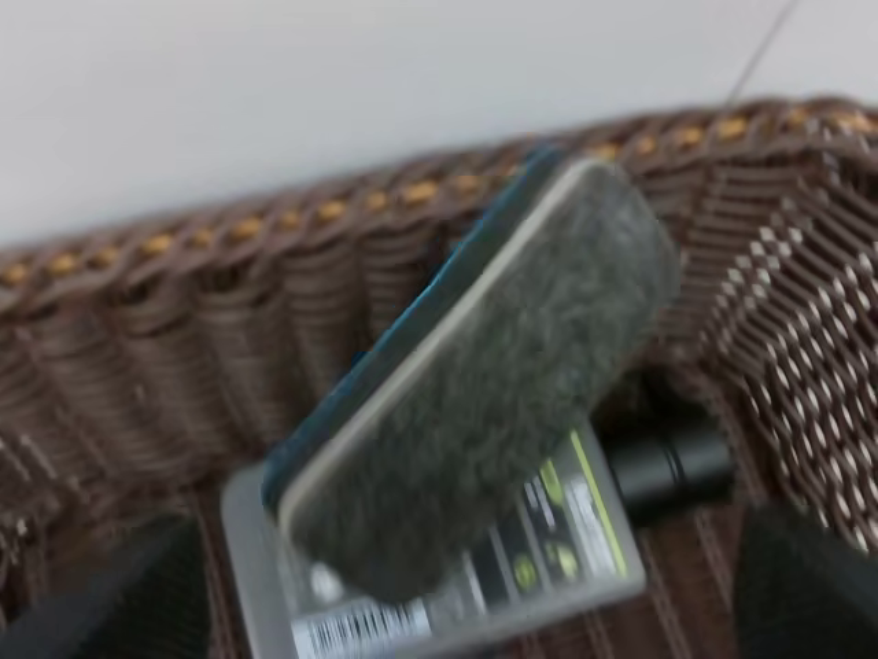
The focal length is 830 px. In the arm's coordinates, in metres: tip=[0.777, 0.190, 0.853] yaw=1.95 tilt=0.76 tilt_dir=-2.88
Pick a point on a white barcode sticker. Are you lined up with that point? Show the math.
White barcode sticker: at (364, 628)
Going straight down, the gripper lands at: (412, 584)
Error right in the image ≈ -0.012 m
Error up in the image ≈ -0.010 m
Image right, in the arm's axes = (cos(yaw), sin(yaw)) = (cos(1.95), sin(1.95)) = (-0.370, 0.929)
Image up, in the arm's axes = (-sin(yaw), cos(yaw)) = (-0.929, -0.370)
Move = error right × image right + error up × image up = -0.012 × (-0.370, 0.929) + (-0.010) × (-0.929, -0.370) = (0.014, -0.007) m
New position = tip + move = (0.777, 0.190) + (0.014, -0.007) = (0.791, 0.183) m
Length of the move = √(0.014² + (-0.007)²) = 0.016 m
Lined up (within 0.02 m)? 0.016 < 0.02, so yes
